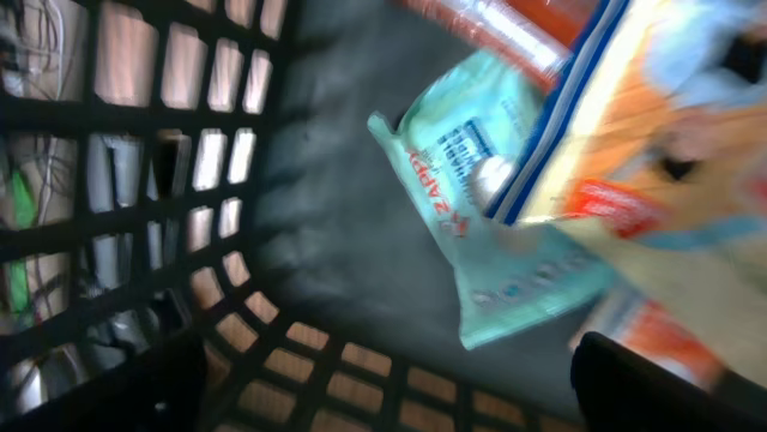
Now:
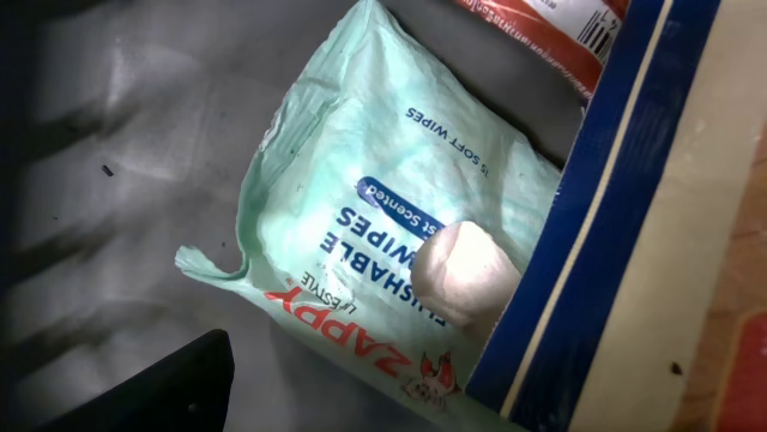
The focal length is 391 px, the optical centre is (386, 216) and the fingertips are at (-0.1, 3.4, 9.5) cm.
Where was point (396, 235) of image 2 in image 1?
[470, 151]
